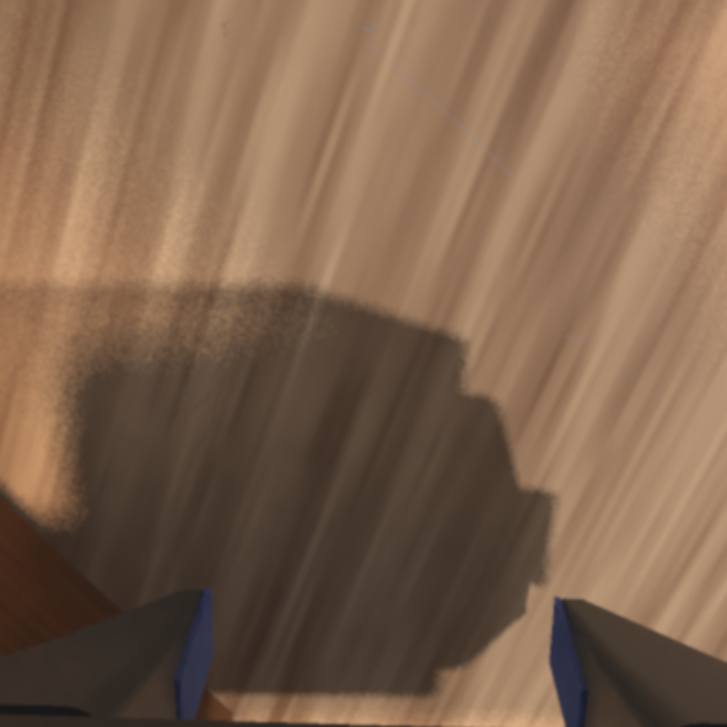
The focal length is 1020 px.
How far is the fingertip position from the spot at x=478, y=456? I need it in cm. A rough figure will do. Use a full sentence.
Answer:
The spot at x=478, y=456 is located 3cm from the end effector's fingertips.
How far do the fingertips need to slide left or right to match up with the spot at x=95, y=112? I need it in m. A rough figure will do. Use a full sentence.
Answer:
The left/right displacement of the spot at x=95, y=112 relative to the tool tip is 0.04m to the left.
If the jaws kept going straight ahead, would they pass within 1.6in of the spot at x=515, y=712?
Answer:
yes
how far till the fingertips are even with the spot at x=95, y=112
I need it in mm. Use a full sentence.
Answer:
To be level with the spot at x=95, y=112, the gripper must still advance 5mm.
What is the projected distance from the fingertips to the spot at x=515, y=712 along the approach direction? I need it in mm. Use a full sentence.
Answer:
Looking down the gripper's axis, the fingertips are behind the spot at x=515, y=712 by 11mm.
